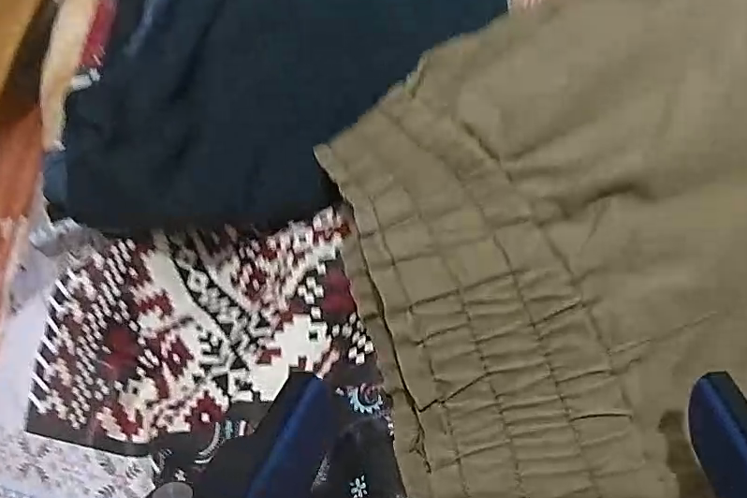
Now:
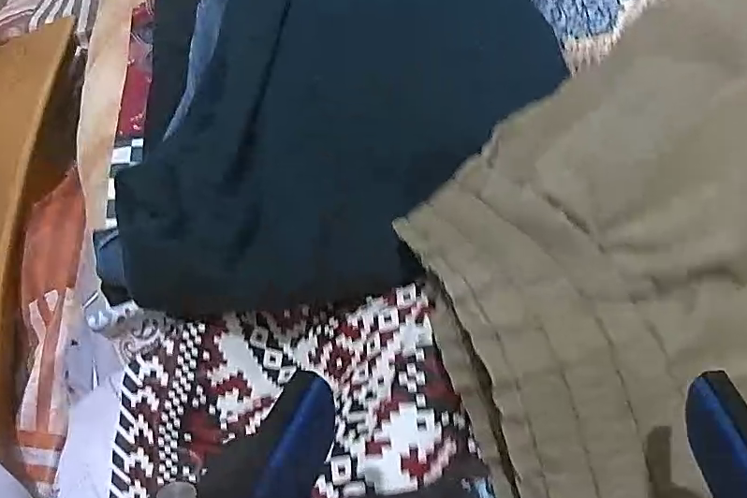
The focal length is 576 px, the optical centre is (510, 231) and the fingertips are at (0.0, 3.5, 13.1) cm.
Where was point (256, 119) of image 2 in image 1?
[202, 50]
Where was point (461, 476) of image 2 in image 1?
[337, 382]
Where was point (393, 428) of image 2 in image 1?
[285, 338]
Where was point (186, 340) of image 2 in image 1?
[115, 255]
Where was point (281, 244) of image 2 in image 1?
[214, 169]
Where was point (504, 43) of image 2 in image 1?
out of view
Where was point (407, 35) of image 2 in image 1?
out of view
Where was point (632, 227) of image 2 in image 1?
[543, 153]
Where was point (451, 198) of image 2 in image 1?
[372, 124]
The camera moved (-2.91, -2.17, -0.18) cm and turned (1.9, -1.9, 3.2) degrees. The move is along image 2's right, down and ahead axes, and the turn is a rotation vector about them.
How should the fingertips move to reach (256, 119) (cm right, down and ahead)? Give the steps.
Same point in image 1: (202, 50)
Lens distortion: too large to triangulate
Depth ≈ 28.1 cm
Right of the camera ≈ -13.5 cm
Down from the camera ≈ -6.0 cm
From the fingertips = (right, down, depth) - fingertips = (-13.5, -6.0, 28.1) - (0.0, 3.5, 13.1) = (-13.5, -9.5, 15.0) cm
Is that point where the fingertips would close? no
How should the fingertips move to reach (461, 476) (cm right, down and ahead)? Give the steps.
Same point in image 1: (337, 382)
Lens distortion: noticeable, but triangulation still works here
Without the rotation = (337, 382) rotated by (-1.9, 1.9, -3.2) degrees = (365, 410)
Disparity in x = 365 - 461 = -96 px
Pixels from centre = 365 - 510 = -145 px
Depth = (focal length × move right - pixels from centre × move ahead) / disparity = (576 × (-2.91) - (-145) × (-0.18)) / (-96) = (-1676.16 - 26.1) / (-96) = -1702.26 / (-96) = 17.7 cm
Right of the camera ≈ -1.6 cm
Down from the camera ≈ 8.1 cm
From the fingertips = (right, down, depth) - fingertips = (-1.6, 8.1, 17.7) - (0.0, 3.5, 13.1) = (-1.6, 4.6, 4.6) cm
Is that point where the fingertips would close? no
